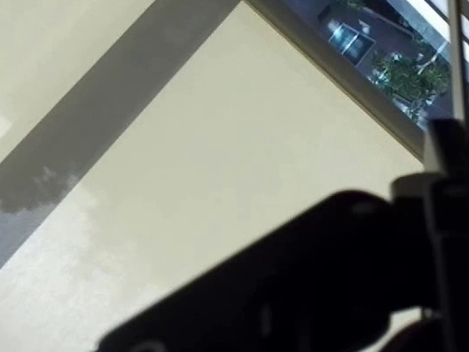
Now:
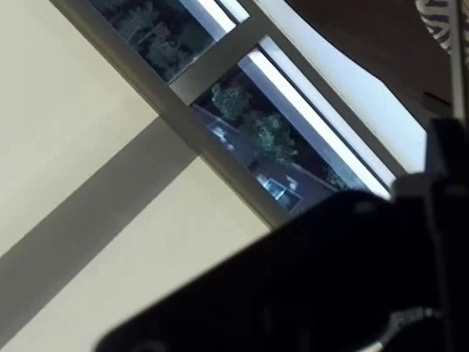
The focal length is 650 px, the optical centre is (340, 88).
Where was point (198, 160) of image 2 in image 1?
[242, 4]
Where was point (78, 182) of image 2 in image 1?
[118, 34]
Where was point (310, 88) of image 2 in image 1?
out of view
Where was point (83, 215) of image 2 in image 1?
[128, 68]
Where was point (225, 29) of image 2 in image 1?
out of view
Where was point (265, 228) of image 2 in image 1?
[321, 74]
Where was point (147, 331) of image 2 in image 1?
on the gripper
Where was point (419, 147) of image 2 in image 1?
out of view
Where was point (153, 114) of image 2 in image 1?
out of view
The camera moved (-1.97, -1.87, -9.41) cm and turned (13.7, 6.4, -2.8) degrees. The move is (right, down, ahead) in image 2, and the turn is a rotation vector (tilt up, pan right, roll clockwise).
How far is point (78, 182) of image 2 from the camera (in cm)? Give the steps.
In image 1: (118, 34)
Lens distortion: small
With the camera's turn undone = (118, 34) rotated by (-13.7, -6.4, 2.8) degrees = (30, 178)
Shift in x = 30 - 78 = -48 px
Pixels from centre = 30 - 340 = -310 px
Depth = (focal length * move right - pixels from centre * move ahead) / shift = (650 * (-1.97) - (-310) * (-9.41)) / (-48) = (-1280.5 - 2917.1) / (-48) = -4197.6 / (-48) = 87.5 cm
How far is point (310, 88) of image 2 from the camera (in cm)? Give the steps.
In image 1: out of view, so can't triangulate
Depth ≈ 118.3 cm
